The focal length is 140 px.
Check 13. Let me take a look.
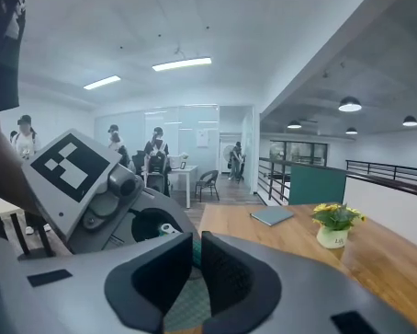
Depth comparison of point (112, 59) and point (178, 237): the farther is point (112, 59).
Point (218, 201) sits 3.17 m from the camera.
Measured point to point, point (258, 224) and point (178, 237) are 0.69 m apart.
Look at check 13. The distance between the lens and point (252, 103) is 3.43 m.
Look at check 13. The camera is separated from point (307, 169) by 1.22 m.
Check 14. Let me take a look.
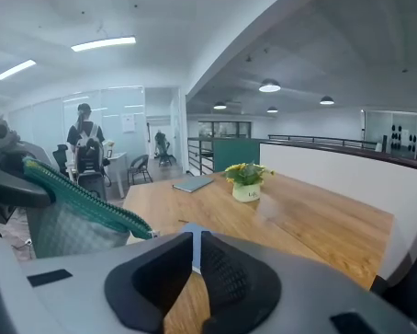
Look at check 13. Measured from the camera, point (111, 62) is 2.28 m away.
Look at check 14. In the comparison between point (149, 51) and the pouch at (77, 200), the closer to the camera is the pouch at (77, 200).
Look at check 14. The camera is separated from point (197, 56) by 2.51 m.
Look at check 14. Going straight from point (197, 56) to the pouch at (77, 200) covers 3.41 m.
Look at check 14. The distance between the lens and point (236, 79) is 4.15 m.
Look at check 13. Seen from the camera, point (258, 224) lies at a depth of 0.68 m.
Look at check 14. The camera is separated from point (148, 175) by 3.30 m.
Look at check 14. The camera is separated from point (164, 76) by 3.08 m.
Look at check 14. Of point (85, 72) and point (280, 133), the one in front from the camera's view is point (85, 72).
